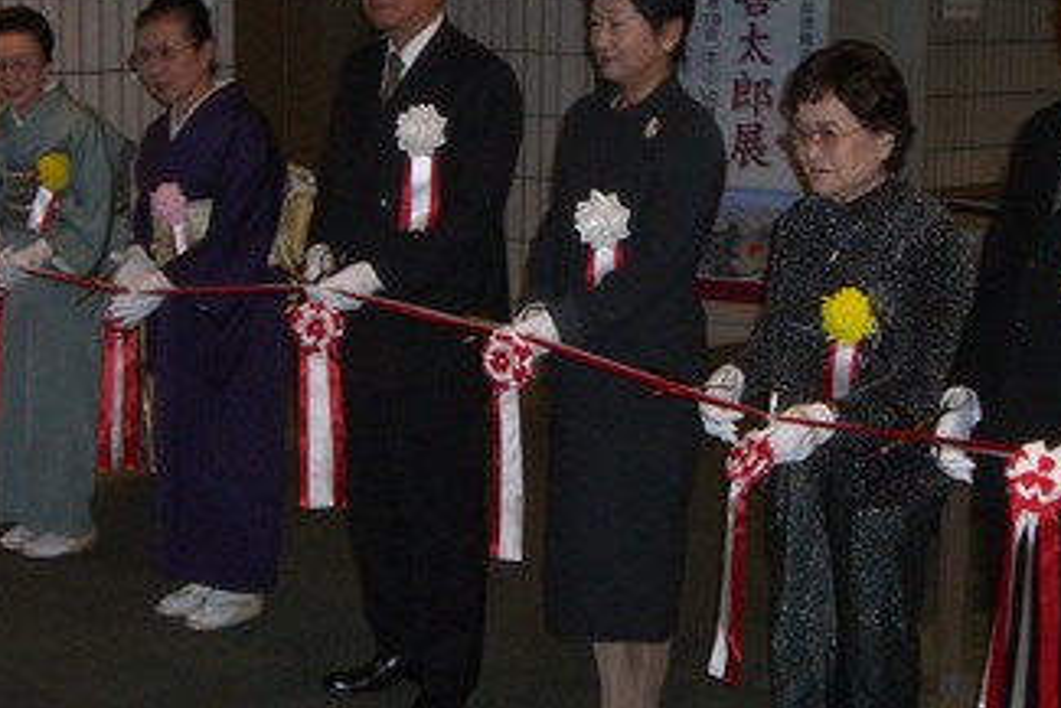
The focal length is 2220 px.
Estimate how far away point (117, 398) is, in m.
5.095
